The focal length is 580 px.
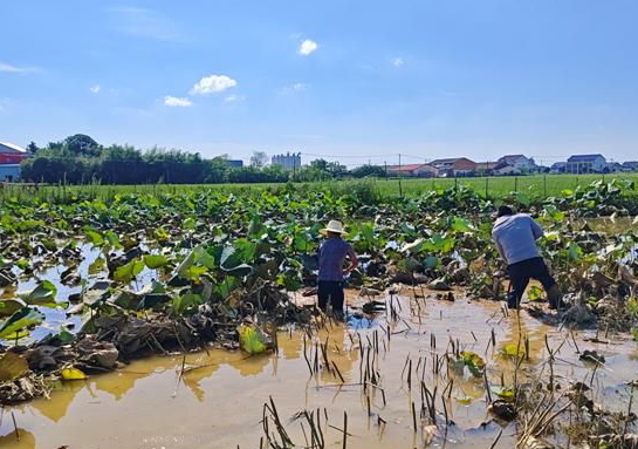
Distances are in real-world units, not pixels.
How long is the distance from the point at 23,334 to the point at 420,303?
14.3 ft

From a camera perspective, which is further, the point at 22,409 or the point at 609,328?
the point at 609,328

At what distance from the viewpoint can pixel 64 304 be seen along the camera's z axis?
490 cm

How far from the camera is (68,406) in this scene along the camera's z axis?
4108 mm

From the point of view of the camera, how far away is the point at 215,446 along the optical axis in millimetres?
3419

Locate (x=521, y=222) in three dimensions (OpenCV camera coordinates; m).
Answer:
(2.23, -0.03, 6.35)

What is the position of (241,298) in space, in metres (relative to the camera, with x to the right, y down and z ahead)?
(-0.85, 0.81, 6.44)

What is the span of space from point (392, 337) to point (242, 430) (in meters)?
2.35

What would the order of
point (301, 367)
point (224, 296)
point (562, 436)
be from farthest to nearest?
point (224, 296), point (301, 367), point (562, 436)

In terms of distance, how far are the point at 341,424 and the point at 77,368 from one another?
2293 mm

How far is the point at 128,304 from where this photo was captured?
208 inches

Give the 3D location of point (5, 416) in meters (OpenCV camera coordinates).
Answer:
(-2.06, 1.26, 3.91)

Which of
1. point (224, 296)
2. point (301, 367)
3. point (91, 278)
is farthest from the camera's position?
point (91, 278)

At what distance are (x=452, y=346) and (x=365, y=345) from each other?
3.13 ft

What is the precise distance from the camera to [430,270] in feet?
27.4

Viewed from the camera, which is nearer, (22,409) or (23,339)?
(22,409)

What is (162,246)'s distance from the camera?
1160 cm

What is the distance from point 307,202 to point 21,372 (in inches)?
538

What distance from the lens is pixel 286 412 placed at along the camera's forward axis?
390 cm

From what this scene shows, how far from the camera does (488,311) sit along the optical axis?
6.58 meters

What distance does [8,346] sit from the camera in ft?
16.1

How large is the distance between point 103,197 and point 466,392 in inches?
768

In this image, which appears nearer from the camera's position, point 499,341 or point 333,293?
point 499,341
